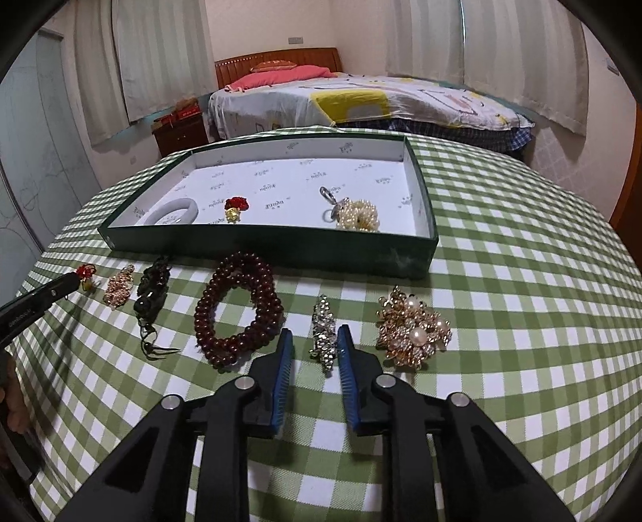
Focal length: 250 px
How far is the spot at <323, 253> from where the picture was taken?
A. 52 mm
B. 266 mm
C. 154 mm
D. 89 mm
C
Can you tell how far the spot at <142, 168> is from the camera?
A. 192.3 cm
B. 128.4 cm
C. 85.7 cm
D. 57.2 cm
A
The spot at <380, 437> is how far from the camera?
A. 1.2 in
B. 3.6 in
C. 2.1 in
B
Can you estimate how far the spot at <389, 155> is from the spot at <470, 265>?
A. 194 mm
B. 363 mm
A
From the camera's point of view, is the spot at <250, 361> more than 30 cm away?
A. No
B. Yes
A
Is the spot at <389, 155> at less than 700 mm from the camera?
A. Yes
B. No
A
